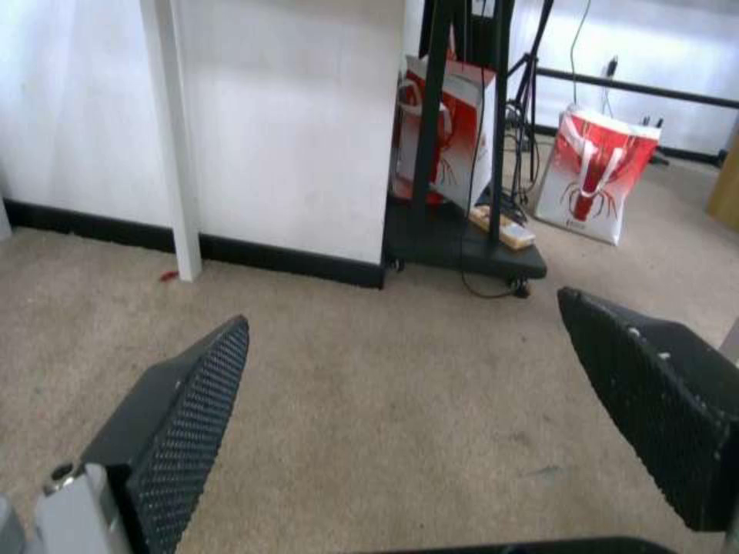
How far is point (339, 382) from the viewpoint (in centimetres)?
66.9

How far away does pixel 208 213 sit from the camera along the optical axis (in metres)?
0.864

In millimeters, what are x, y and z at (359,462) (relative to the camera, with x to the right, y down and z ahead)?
(-16, 198, 558)

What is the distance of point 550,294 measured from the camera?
1.006m

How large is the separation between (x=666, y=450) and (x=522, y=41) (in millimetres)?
2848

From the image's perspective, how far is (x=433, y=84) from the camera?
2.775 ft

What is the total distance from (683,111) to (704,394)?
344.7 centimetres

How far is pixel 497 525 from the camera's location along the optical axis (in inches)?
20.18

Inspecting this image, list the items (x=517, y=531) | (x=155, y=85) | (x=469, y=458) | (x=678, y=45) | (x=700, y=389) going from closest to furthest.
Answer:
(x=700, y=389), (x=517, y=531), (x=469, y=458), (x=155, y=85), (x=678, y=45)

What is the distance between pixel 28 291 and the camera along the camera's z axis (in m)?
0.736

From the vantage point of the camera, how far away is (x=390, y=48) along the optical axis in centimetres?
72.2

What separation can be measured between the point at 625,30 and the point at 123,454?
3.218 metres

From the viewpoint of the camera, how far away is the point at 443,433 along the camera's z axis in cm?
61.8

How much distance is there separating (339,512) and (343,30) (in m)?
0.629

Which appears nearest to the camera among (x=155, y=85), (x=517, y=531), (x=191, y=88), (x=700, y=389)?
(x=700, y=389)

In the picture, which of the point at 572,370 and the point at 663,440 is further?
the point at 572,370

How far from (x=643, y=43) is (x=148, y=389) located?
3.279 meters

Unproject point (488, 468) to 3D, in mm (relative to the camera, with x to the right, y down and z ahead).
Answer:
(183, 213, 581)

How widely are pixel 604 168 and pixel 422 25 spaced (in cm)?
69.6

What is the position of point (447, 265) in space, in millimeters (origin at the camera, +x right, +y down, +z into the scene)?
(194, -36, 945)

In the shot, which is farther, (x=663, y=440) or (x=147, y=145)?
(x=147, y=145)

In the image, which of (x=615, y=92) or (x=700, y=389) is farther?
(x=615, y=92)

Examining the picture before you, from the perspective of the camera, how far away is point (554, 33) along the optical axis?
98.14 inches
